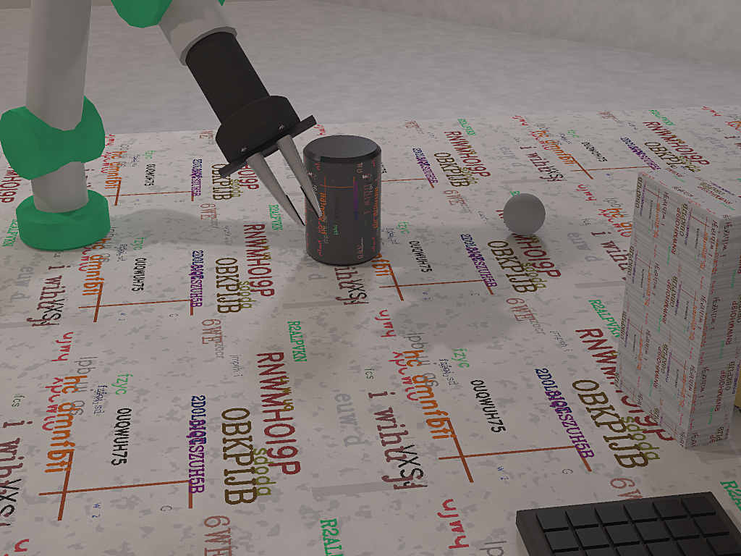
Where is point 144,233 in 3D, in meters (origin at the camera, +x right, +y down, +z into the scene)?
(-0.233, -0.046, 1.097)

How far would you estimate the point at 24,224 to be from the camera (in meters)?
1.052

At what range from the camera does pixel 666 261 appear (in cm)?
73.9

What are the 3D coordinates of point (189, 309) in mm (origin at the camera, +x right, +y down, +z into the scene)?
(-160, 28, 946)

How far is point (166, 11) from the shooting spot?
854 mm

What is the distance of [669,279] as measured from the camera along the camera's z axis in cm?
73.8

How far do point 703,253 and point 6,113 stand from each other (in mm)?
665

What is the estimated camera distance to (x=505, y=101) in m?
3.684

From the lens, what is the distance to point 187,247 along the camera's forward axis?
3.493 feet

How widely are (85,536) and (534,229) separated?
57.2 centimetres

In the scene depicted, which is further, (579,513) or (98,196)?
(98,196)

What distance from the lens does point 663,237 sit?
29.00 inches

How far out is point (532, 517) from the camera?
26.16 inches

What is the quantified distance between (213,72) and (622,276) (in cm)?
42.8

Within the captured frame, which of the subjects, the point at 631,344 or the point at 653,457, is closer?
the point at 653,457

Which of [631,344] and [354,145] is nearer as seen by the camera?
[631,344]

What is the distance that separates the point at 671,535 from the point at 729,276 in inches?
6.82
